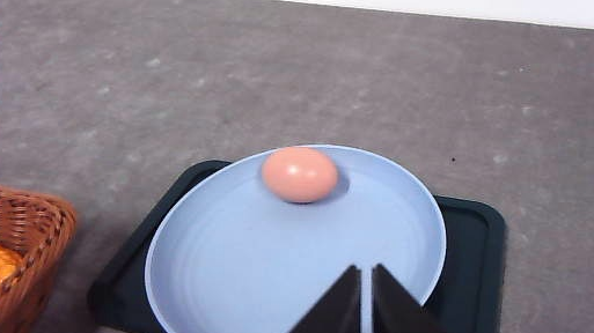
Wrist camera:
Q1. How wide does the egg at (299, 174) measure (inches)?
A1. About 2.2in across.

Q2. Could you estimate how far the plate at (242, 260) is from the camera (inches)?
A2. The plate at (242, 260) sits about 14.6in away.

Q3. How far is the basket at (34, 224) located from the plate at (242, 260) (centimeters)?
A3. Around 13.7cm.

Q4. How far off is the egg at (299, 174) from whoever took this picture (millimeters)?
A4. It's about 387mm away.

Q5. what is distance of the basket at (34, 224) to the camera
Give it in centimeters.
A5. Its depth is about 34.8cm.

